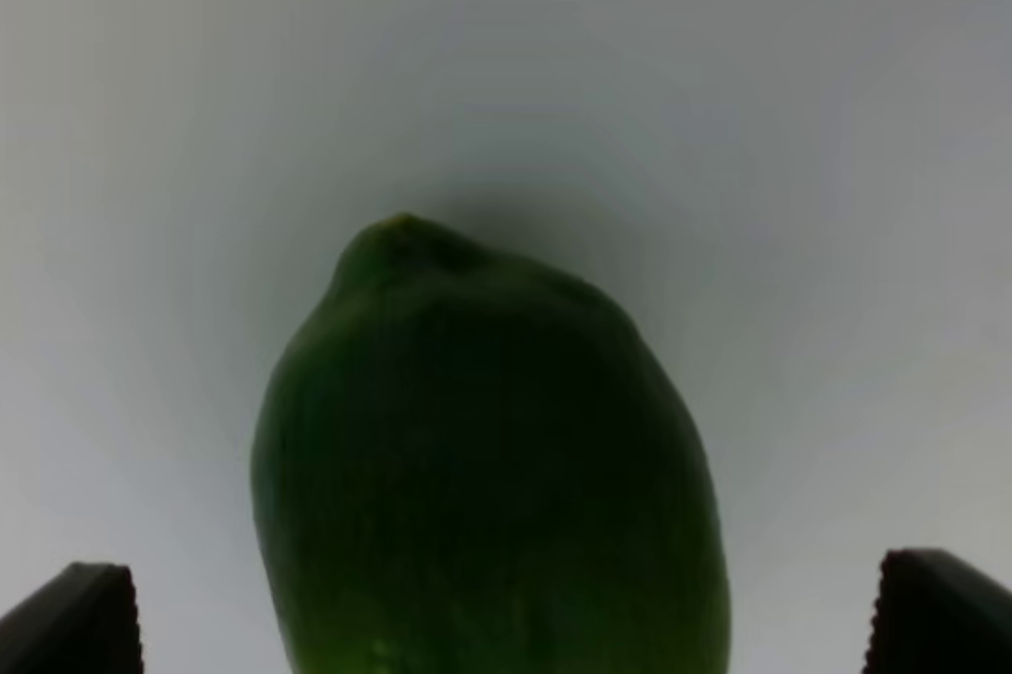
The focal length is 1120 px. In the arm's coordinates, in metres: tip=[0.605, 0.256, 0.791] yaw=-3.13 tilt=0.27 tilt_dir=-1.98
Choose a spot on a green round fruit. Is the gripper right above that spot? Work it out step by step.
Green round fruit: at (493, 500)
Where the gripper would land: (504, 592)
Error right in the picture ≈ -0.003 m
Error up in the picture ≈ 0.014 m
Picture right, in the arm's axes = (cos(yaw), sin(yaw)) = (cos(-3.13), sin(-3.13)) = (-1.000, -0.012)
Picture up, in the arm's axes = (-sin(yaw), cos(yaw)) = (0.012, -1.000)
Move = error right * picture right + error up * picture up = -0.003 * (-1.000, -0.012) + 0.014 * (0.012, -1.000) = (0.003, -0.014) m
Target = tip + move = (0.605, 0.256) + (0.003, -0.014) = (0.608, 0.242) m
Length of the move = sqrt(0.003^2 + (-0.014)^2) = 0.014 m
Lined up (within 0.02 m)? 0.014 < 0.02, so yes
